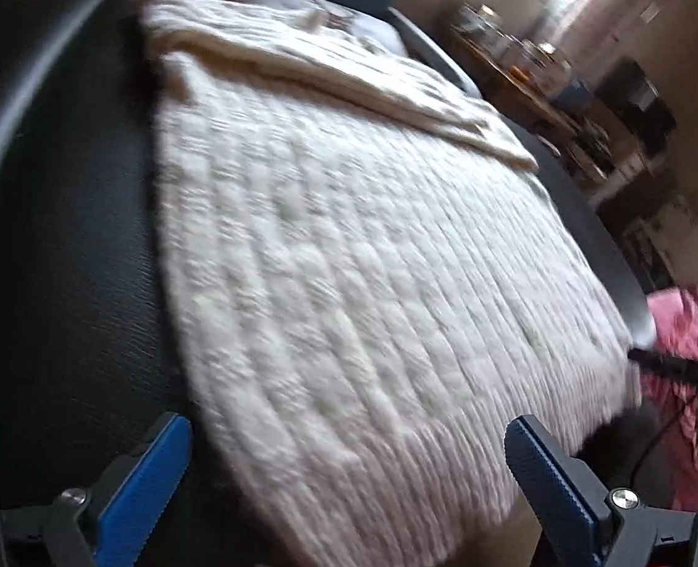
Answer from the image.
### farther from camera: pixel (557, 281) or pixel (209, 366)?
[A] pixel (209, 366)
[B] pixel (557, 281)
B

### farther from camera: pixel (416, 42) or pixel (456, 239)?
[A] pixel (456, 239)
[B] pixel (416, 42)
B

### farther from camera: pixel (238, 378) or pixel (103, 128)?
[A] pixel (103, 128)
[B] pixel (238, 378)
A

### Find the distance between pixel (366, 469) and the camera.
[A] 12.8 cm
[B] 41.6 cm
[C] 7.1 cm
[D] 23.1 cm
A

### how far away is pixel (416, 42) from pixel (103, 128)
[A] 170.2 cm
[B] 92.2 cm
B

